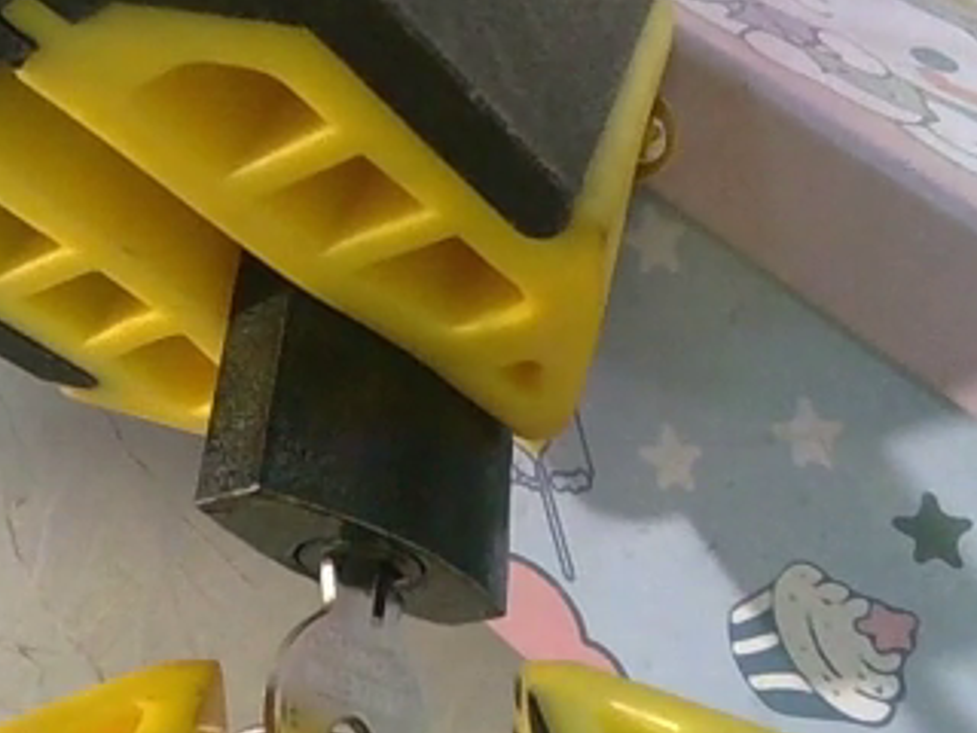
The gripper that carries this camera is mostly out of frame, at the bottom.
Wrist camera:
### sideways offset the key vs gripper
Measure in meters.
Left by 0.002 metres

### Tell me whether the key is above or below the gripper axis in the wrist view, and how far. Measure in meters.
Up by 0.003 metres

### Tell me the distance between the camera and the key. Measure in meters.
About 0.093 metres

